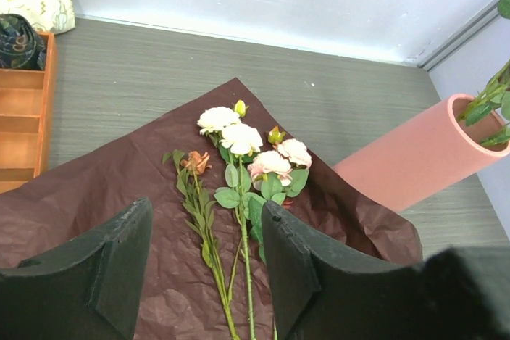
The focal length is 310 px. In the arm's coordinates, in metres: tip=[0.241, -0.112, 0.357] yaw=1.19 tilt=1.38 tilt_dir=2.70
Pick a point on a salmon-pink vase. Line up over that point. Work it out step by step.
Salmon-pink vase: at (424, 155)
Spot straight below the gripper: (142, 291)
Offset right in the image ≈ 0.306 m
Offset up in the image ≈ 0.138 m
Image right, in the arm's axes = (cos(yaw), sin(yaw)) = (cos(1.19), sin(1.19)) = (0.372, 0.928)
Image up, in the arm's axes = (-sin(yaw), cos(yaw)) = (-0.928, 0.372)
Move = offset right · image right + offset up · image up = 0.306 · (0.372, 0.928) + 0.138 · (-0.928, 0.372) = (-0.014, 0.335) m
Goal = tip + move = (0.241, -0.112) + (-0.014, 0.335) = (0.227, 0.223) m
Distance to move = √((-0.014)² + 0.335²) = 0.335 m
Lined up already (within 0.02 m)? 0.335 ≥ 0.02, so no
